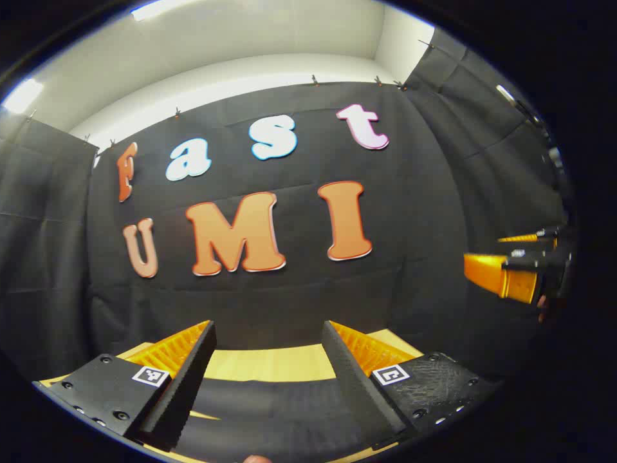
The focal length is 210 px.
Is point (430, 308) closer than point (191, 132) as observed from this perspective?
Yes

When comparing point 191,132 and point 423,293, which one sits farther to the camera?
point 191,132

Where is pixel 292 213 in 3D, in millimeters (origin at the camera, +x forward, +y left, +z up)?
(765, 59, 77)

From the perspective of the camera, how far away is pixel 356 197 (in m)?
0.74

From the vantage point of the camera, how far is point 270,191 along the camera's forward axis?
0.78 metres

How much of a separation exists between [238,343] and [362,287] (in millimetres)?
583

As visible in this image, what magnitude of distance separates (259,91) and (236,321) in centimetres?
127.2

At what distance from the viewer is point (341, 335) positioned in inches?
4.93

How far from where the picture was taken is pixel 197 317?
28.85 inches

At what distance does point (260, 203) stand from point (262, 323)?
21.52 inches

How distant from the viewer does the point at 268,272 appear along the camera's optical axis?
755 mm

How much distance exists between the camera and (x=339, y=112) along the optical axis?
30.71 inches

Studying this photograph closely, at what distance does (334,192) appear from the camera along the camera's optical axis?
0.75 meters

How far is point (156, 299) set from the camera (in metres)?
0.75

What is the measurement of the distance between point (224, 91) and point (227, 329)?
142.5 cm

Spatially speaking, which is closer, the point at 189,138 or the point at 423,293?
the point at 423,293

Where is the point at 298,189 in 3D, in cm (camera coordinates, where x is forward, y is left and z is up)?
(77.0, 3.6, 18.1)

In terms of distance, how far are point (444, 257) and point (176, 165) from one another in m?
1.22

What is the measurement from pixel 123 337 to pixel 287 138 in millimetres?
1510

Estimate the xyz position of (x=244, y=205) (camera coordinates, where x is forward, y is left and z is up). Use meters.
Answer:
(0.771, 0.249, 0.116)

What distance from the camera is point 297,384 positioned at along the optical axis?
41.2 centimetres
